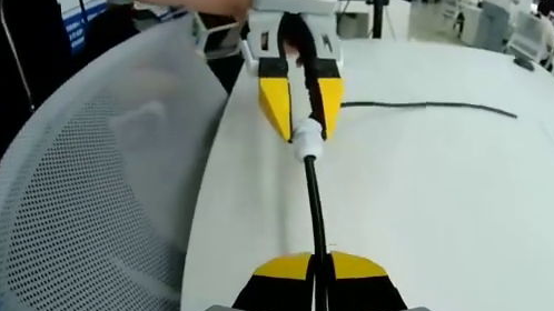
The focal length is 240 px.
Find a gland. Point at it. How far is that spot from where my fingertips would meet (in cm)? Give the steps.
Where the fingertips would meet: pixel (317, 246), depth ≈ 12.5 cm
Gland: pixel (307, 136), depth ≈ 15.6 cm
Forward = object depth − fingertip depth = 15.6 − 12.5 = 3.1 cm
Right of the fingertips ≈ -0.6 cm
Down from the fingertips ≈ -6.4 cm
Straight-line distance = √(forward² + right² + down²) = √(3.1² + (-0.6)² + (-6.4)²) = 7.1 cm
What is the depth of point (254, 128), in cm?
30.7
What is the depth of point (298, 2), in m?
0.187
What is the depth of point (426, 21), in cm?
393.5
